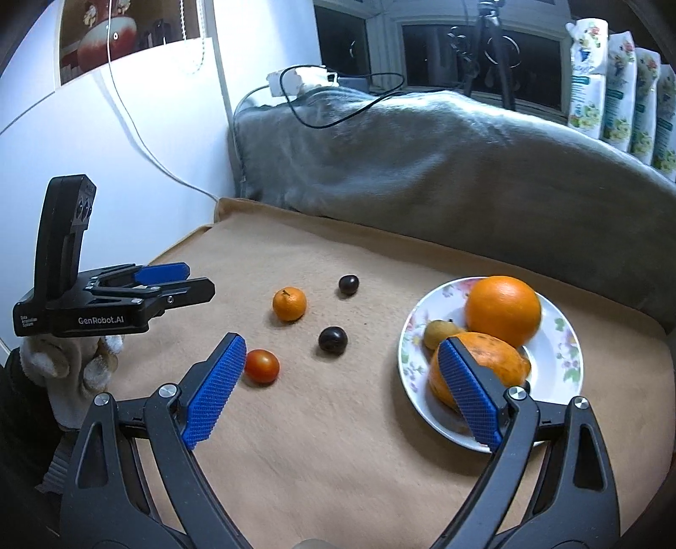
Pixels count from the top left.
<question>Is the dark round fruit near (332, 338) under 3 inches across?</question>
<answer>Yes.</answer>
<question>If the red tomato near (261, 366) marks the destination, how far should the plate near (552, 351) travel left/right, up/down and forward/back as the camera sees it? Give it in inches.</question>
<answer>10.6 inches to the left, then 0.3 inches down, then 1.3 inches forward.</answer>
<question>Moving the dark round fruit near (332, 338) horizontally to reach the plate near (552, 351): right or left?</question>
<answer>Right.</answer>
